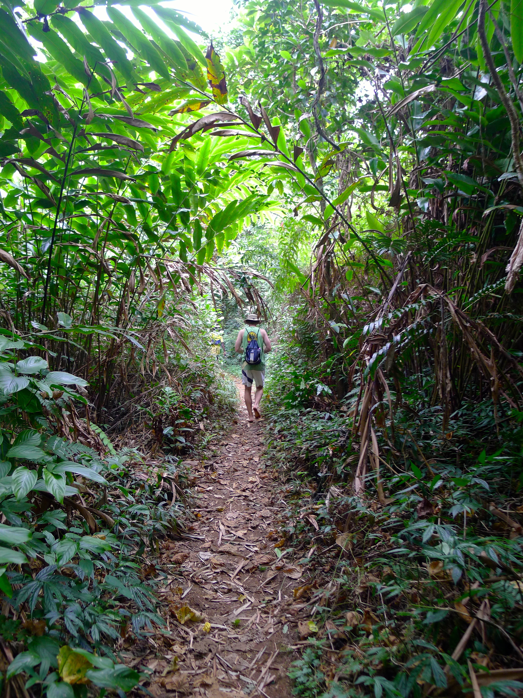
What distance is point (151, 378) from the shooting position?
162 inches

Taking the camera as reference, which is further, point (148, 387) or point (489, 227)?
point (148, 387)

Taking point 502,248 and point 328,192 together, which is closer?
point 502,248

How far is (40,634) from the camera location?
111 cm

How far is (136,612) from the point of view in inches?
63.3

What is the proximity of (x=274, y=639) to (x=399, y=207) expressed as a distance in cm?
248

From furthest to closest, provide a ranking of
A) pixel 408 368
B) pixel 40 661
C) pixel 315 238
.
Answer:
pixel 315 238, pixel 408 368, pixel 40 661

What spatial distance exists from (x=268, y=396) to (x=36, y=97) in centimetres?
471

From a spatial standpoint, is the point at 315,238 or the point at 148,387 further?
the point at 315,238

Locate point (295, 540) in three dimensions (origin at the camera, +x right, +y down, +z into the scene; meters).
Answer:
(0.21, 1.20, 2.30)

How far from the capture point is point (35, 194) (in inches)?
104

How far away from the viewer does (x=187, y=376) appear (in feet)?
16.0

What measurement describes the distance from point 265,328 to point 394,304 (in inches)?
255

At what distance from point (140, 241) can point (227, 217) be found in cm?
75

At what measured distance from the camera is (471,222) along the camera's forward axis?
7.58 ft

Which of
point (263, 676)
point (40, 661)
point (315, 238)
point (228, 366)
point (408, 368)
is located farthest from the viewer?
point (228, 366)

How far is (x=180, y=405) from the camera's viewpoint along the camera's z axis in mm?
3891

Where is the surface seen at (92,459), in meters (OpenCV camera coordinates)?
(-0.82, 0.54, 1.79)

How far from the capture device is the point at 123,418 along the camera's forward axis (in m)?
3.51

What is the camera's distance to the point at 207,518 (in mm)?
2758

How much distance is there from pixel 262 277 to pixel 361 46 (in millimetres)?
2020

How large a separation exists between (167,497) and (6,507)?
1.75 meters

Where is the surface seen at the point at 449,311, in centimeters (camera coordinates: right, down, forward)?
(103, -20, 202)
